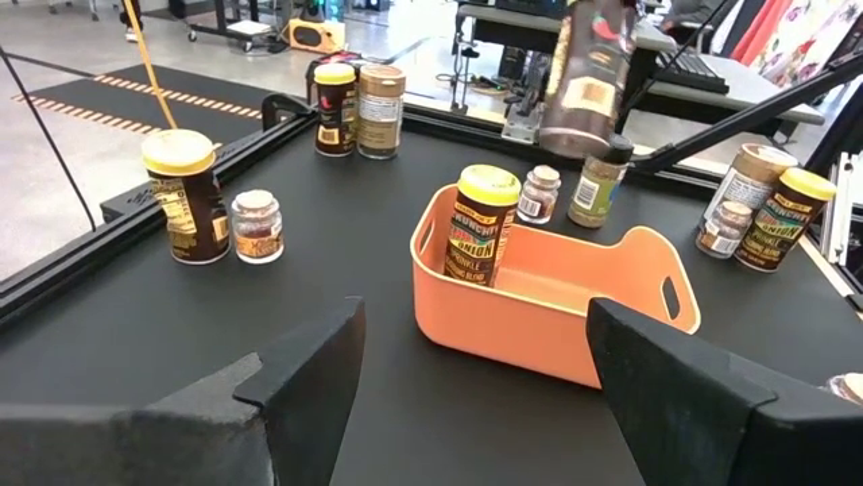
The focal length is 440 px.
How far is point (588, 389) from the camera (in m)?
0.330
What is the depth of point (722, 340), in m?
0.396
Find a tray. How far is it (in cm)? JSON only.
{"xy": [514, 323], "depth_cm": 29.6}
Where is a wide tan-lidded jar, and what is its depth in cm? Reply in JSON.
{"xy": [382, 78], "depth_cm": 54.3}
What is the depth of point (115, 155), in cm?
217.6
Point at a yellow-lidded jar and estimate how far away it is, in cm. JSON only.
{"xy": [490, 186], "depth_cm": 33.4}
